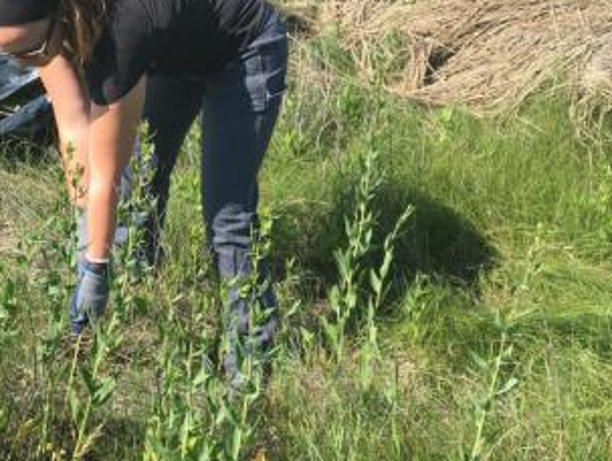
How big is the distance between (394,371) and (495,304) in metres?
0.80

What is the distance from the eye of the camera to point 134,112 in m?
2.59

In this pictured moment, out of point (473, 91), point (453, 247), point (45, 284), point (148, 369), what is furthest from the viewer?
point (473, 91)

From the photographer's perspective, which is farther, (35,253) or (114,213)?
(35,253)

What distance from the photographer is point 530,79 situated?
4.45 metres

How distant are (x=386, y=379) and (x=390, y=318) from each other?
460 millimetres

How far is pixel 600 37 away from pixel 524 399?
212cm

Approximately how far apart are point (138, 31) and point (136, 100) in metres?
0.16

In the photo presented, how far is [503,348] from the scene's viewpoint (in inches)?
83.9

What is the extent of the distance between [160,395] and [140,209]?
1.50 ft

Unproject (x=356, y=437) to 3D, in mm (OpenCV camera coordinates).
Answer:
(109, 457, 2507)

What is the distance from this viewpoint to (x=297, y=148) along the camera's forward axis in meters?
4.08

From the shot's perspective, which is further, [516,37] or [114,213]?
[516,37]

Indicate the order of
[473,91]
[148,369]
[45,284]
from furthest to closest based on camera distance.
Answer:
1. [473,91]
2. [148,369]
3. [45,284]

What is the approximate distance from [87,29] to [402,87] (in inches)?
92.8

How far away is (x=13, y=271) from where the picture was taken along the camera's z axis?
10.6 feet

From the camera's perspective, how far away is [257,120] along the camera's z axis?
119 inches

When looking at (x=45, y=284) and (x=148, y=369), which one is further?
(x=148, y=369)

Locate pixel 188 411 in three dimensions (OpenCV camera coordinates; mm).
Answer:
(-214, 330, 2040)

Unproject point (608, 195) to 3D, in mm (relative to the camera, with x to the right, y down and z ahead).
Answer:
(932, -109, 3634)

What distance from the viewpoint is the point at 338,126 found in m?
4.20

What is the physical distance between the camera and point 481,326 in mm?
3266

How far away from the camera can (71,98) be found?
2.60 meters
